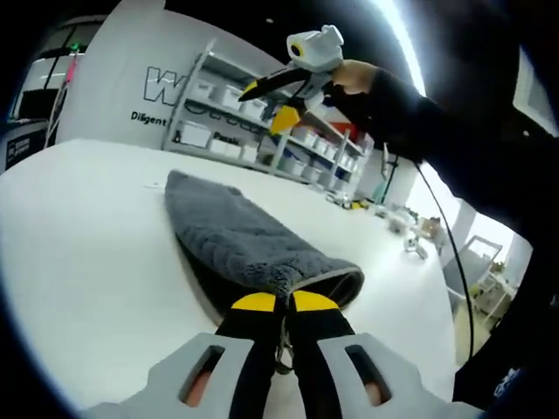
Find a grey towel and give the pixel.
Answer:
(231,231)

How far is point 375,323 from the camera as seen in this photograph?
17.6 cm

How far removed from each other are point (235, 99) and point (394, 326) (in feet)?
7.366

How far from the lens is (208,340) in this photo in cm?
6.0

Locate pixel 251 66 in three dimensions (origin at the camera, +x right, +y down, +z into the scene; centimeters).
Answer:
(-48.9, -219.8, 220.0)

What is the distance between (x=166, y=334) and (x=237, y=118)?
266.6 centimetres

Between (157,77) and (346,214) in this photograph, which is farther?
(157,77)

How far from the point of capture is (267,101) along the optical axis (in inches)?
102.22

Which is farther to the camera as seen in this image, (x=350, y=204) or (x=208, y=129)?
(x=208, y=129)

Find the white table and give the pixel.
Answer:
(87, 244)

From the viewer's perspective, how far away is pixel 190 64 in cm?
164.4

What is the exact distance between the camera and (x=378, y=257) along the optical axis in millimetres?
436

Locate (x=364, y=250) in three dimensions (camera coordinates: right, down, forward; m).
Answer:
(0.211, 0.106, 0.439)

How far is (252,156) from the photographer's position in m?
2.572

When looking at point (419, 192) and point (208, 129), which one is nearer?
point (208, 129)

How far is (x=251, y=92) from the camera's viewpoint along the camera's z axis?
1.048ft

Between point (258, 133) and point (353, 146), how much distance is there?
2.122 meters

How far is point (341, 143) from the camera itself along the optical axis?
3755 millimetres

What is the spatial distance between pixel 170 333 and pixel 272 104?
3144 millimetres
